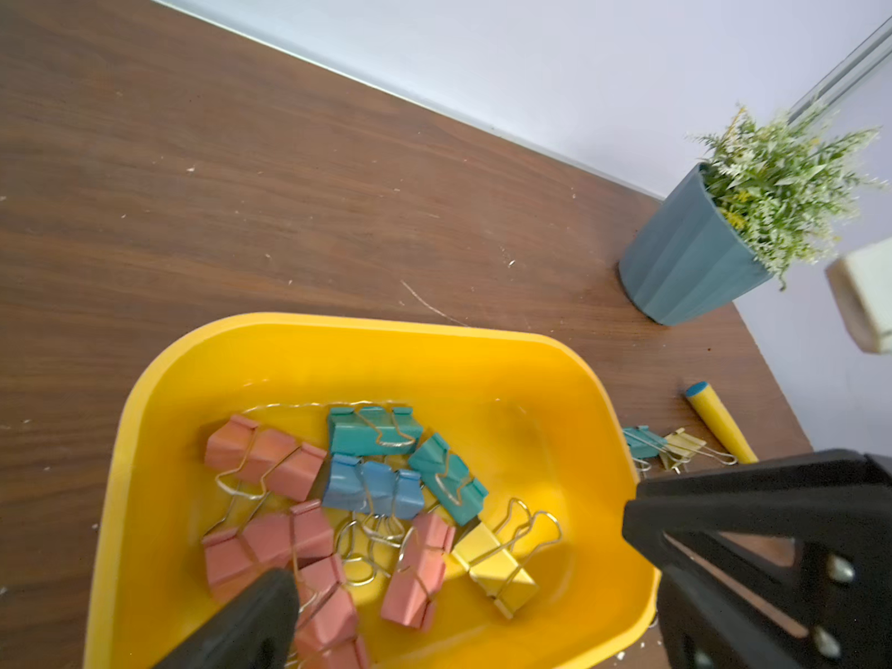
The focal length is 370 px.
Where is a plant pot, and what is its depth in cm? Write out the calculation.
Position in the image: (688, 266)
Edges: (654, 215), (714, 309)
Size in the image = √((714 − 654)² + (309 − 215)²) = 112 px
Actual size ≈ 11.3 cm
Depth = focal length × actual size / size in the image = 370 × 11.3 / 112 = 37.3 cm
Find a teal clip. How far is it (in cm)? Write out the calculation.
Position in the image: (368, 430)
Edges: (329, 432), (422, 428)
Size in the image = √((422 − 329)² + (432 − 428)²) = 93 px
Actual size ≈ 5.4 cm
Depth = focal length × actual size / size in the image = 370 × 5.4 / 93 = 21.5 cm
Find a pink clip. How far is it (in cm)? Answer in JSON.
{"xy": [313, 533], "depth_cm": 18.7}
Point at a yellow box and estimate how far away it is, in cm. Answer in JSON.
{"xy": [513, 398], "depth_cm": 29.1}
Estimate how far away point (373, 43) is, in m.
0.380
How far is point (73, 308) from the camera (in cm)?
19.3
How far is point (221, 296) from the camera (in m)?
0.230
